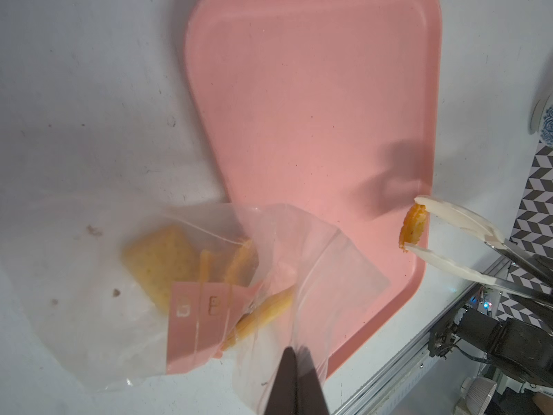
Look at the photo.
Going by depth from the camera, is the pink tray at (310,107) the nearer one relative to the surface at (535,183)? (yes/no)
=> Yes.
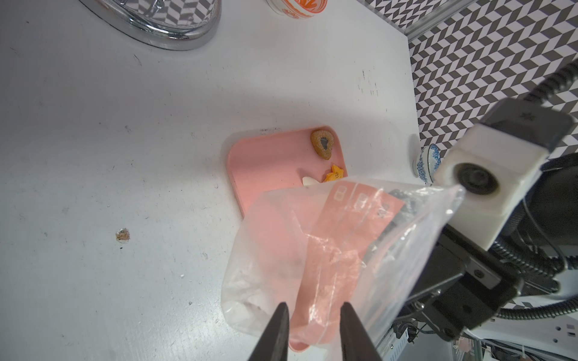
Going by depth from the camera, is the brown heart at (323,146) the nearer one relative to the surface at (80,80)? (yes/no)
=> No.
